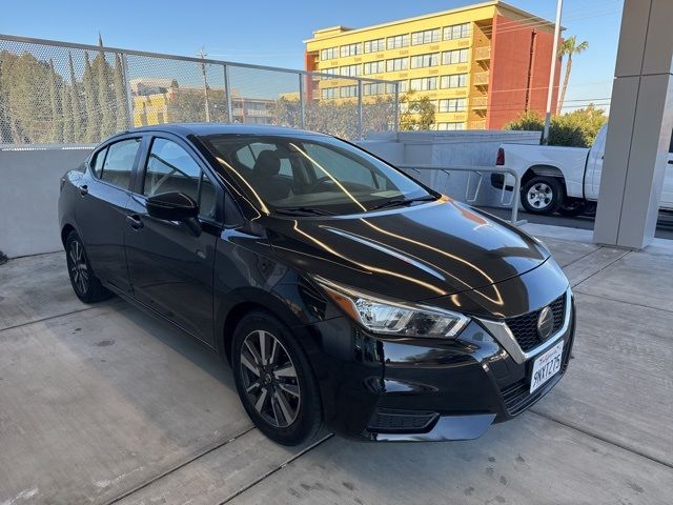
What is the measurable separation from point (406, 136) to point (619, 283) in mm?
6718

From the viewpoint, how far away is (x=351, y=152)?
12.2 feet

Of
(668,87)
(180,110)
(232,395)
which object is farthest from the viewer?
(180,110)

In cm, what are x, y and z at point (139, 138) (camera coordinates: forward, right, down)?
(358, -143, -82)

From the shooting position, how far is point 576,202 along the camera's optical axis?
10.1m

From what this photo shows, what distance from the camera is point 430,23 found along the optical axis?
67375 mm

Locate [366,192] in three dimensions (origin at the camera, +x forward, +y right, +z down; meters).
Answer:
(3.16, 0.19, -0.38)

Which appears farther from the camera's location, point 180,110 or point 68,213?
point 180,110

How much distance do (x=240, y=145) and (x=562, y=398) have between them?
8.09 ft

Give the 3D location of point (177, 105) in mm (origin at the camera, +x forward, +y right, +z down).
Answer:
(7453, -2395, -2205)

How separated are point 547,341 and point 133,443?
2.12 m

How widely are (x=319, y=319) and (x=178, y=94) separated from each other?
6415 mm

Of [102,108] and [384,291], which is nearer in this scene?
[384,291]

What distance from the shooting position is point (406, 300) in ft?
6.70

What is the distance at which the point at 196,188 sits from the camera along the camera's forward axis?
2.89 m

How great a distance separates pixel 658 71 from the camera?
5887 millimetres

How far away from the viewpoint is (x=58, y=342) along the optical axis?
12.2 ft

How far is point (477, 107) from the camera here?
6275 cm

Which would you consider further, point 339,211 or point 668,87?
point 668,87

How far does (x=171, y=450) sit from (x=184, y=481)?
26cm

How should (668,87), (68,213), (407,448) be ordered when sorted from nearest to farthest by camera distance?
(407,448)
(68,213)
(668,87)

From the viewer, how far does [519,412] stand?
7.22ft

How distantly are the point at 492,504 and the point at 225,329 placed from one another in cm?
152
